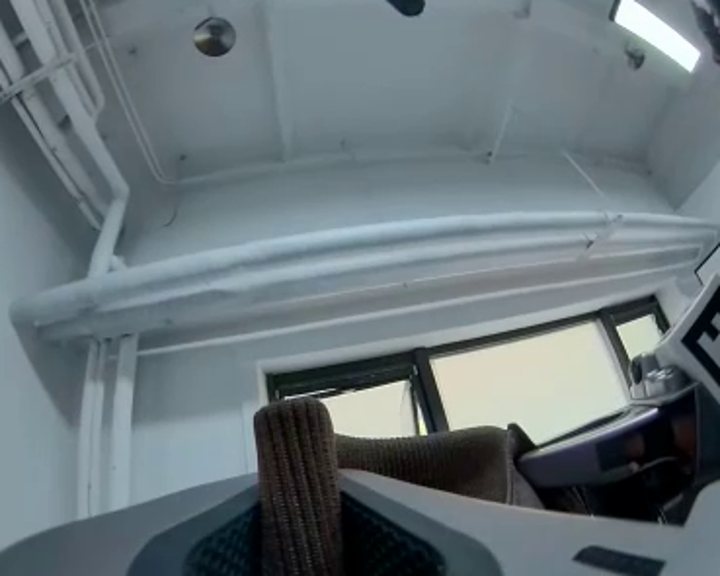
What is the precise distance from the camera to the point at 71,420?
40.99 inches

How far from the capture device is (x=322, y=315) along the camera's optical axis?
1585 mm

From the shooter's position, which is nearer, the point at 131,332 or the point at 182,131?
the point at 131,332

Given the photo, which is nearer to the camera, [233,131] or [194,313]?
[194,313]

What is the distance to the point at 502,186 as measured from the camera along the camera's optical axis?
2246 millimetres

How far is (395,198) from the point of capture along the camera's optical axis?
2.007 meters

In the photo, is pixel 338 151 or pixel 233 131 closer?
pixel 233 131

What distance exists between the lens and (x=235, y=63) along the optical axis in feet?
4.993

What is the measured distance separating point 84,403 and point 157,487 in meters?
0.546

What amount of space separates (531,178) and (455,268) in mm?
1562

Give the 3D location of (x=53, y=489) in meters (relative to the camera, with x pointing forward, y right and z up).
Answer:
(0.743, -1.465, -0.949)

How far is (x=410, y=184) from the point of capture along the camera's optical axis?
2.111m

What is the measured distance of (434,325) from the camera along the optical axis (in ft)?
5.350

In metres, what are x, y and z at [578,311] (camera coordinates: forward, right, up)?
(2.049, 1.657, -0.128)

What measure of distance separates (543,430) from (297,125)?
8.739 feet

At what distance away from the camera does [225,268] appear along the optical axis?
3.454 ft

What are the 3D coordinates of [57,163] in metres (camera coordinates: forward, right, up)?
(0.999, -1.484, 0.722)

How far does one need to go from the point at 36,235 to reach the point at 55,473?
131.3 centimetres

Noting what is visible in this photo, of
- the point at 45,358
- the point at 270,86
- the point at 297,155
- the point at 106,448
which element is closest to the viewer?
the point at 106,448

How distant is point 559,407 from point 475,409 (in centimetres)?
67.3

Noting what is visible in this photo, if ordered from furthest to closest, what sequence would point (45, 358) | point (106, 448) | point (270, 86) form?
point (270, 86), point (45, 358), point (106, 448)

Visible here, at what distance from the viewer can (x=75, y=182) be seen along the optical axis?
1.130 m

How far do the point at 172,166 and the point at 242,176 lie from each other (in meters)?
0.562
